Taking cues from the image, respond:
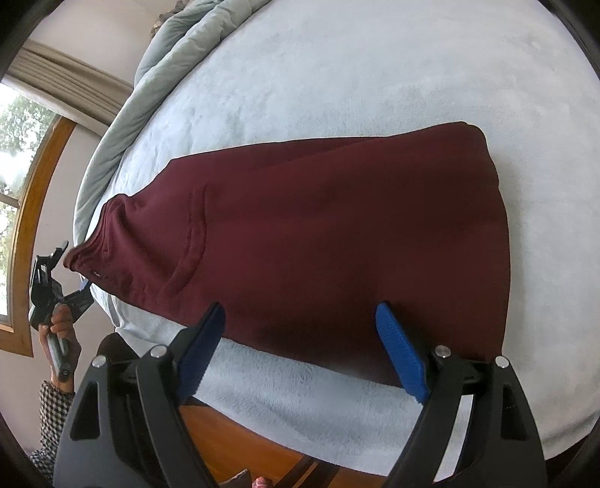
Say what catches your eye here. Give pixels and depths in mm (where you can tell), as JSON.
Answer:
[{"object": "pants", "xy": [319, 225], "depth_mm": 148}, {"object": "pale blue-white fleece bed cover", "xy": [375, 68], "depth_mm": 196}, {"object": "sleeve", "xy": [53, 417]}]

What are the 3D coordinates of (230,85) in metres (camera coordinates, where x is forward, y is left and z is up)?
(0.352, 0.138, 0.311)

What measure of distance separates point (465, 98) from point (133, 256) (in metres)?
0.426

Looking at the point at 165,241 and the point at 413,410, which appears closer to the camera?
the point at 413,410

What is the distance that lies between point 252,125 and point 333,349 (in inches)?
10.68

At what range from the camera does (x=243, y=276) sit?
6.73 inches

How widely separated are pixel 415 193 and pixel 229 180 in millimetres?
165

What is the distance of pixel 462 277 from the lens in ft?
0.330

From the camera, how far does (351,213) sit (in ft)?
0.457

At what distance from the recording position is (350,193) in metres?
0.141

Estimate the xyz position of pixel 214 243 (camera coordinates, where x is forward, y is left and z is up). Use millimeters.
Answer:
(197, 78, 3)

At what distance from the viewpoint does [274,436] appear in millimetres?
153

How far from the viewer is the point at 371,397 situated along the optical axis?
0.131 metres

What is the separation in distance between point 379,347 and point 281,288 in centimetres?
7.5

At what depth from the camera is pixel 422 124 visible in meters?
0.157

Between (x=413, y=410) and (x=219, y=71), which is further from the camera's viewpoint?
(x=219, y=71)

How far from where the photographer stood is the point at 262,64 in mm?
323

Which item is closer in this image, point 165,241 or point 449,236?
point 449,236
